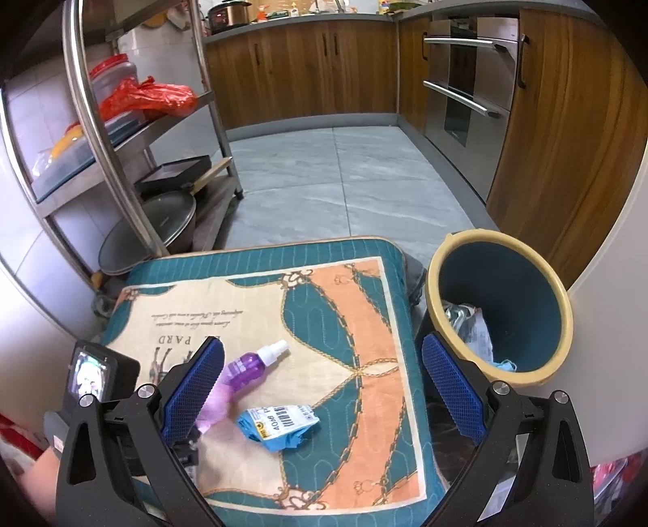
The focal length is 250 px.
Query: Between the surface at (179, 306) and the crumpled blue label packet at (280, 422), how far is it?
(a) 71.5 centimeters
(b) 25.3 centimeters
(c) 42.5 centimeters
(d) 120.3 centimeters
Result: (b)
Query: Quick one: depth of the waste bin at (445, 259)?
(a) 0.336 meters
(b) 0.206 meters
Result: (a)
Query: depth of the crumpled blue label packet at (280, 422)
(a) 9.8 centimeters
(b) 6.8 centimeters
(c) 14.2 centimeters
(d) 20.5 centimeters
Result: (d)
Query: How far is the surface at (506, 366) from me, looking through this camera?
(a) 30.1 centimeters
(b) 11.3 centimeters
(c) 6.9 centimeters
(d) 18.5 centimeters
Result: (a)
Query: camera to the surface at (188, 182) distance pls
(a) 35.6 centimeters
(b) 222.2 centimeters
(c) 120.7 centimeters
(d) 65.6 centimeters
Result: (d)
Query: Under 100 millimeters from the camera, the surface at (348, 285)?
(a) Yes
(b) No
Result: (b)
